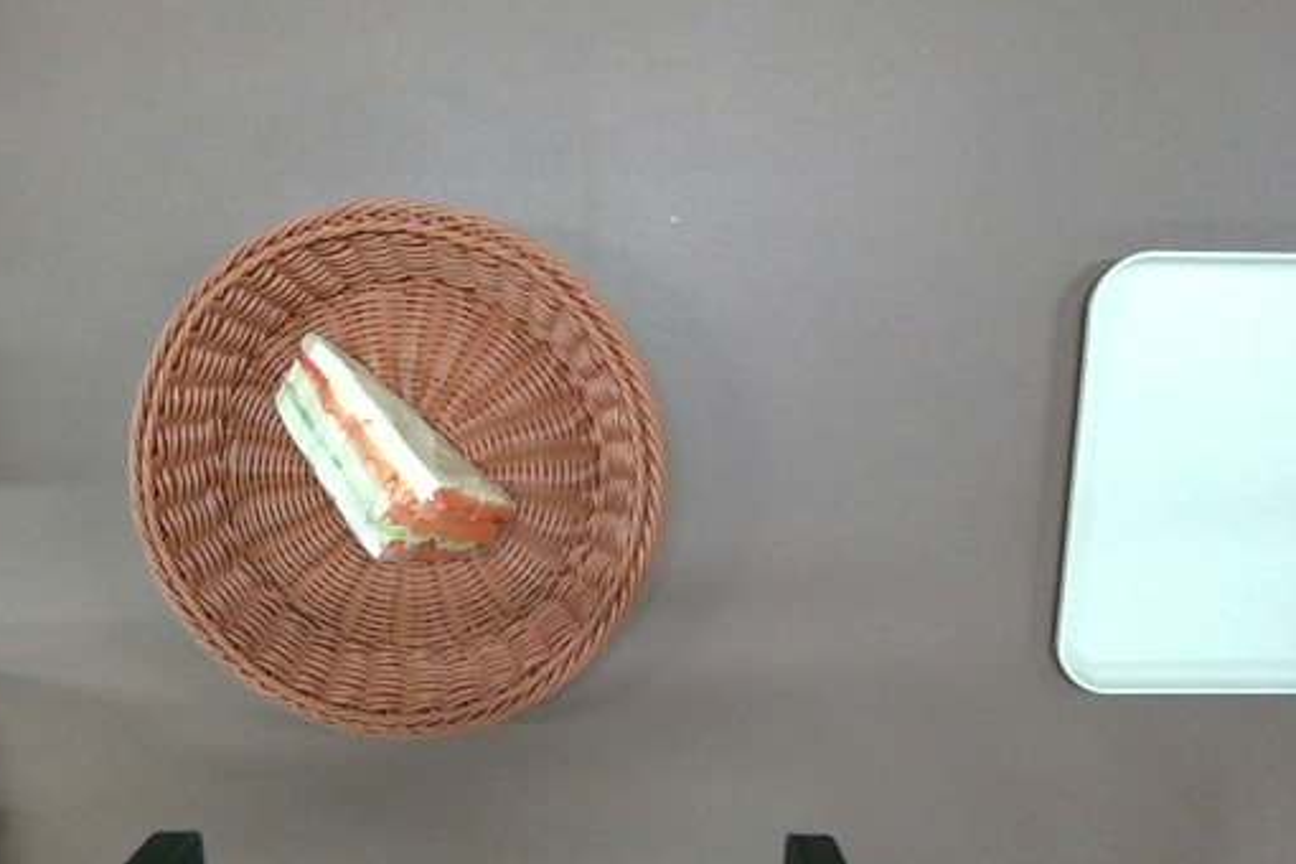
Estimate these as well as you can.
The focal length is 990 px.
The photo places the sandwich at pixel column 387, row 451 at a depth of 483 millimeters.
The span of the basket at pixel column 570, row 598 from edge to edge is 292 millimeters.
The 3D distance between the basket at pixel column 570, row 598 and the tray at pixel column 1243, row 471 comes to 413 millimeters.
